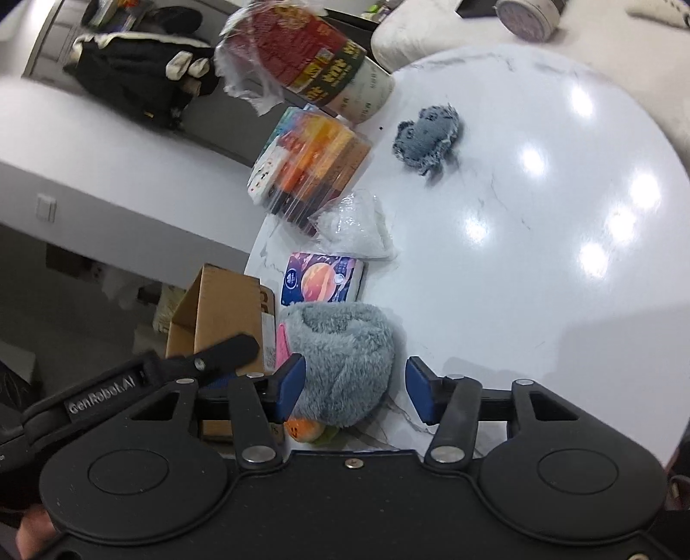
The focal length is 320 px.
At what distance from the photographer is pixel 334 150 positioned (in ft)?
1.04

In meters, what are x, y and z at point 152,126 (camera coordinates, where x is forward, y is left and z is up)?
(1.346, 1.106, 0.870)

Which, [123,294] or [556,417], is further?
[123,294]

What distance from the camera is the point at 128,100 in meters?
1.08

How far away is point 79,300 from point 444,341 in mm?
2539

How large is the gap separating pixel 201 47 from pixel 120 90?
452 mm

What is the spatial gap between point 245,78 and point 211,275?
9.11 inches

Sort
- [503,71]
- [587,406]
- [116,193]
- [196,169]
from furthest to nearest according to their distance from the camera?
1. [196,169]
2. [116,193]
3. [503,71]
4. [587,406]

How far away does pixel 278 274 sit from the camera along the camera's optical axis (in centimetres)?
41.4

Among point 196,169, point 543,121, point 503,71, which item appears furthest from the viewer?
point 196,169

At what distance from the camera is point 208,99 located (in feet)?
4.65

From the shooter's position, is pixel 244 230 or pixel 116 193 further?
pixel 244 230

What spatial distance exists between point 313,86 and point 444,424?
14.35 inches

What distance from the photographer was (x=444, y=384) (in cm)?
9.8

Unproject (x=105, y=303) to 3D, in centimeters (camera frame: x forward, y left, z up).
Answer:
(182.0, 180.9, -13.5)

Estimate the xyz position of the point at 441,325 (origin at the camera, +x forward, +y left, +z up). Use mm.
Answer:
(204, -57, -27)

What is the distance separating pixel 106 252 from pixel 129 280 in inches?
11.65

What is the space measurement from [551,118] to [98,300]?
256.8cm

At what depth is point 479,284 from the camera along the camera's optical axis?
0.19 meters

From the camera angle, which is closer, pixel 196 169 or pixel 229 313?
pixel 229 313

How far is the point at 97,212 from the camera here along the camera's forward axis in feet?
2.58

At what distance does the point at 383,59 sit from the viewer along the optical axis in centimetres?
106.4

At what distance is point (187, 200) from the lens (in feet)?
3.61
